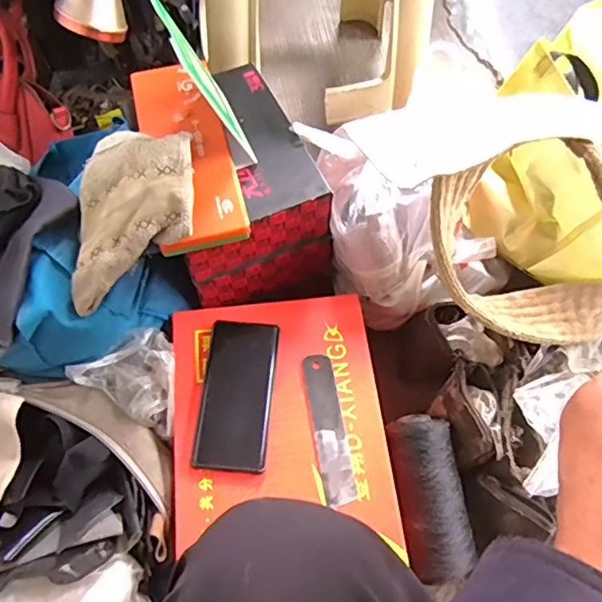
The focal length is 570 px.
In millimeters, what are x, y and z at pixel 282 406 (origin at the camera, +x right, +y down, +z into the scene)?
(-20, 112, 602)

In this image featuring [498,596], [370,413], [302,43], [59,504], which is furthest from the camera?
[302,43]

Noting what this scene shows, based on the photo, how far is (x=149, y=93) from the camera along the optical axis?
0.615 m

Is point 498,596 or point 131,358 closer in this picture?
point 498,596

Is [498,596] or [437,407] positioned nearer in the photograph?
[498,596]

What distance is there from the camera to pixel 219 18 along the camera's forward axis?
0.686 m

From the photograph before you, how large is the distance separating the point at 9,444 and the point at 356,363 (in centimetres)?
35.7

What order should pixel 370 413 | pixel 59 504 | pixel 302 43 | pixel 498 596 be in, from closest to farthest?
pixel 498 596 < pixel 59 504 < pixel 370 413 < pixel 302 43

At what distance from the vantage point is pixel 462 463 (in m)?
0.617

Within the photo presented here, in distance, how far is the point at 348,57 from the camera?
1005 mm

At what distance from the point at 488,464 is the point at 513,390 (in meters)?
0.083

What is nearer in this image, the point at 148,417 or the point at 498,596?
the point at 498,596

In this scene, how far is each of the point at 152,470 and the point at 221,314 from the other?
182 mm

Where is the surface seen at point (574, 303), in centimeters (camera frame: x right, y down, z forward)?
(31.1, 0.3, 64.7)

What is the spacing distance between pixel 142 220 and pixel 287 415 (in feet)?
0.809

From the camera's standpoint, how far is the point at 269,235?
61.4 centimetres

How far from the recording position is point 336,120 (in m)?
0.815

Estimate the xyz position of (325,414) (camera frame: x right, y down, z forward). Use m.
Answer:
(0.026, 0.120, 0.600)

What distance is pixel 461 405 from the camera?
0.620 metres

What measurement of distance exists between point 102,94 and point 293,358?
522mm

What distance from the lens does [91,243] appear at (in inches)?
21.28

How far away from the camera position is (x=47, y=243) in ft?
1.827

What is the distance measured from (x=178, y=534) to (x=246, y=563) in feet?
0.980
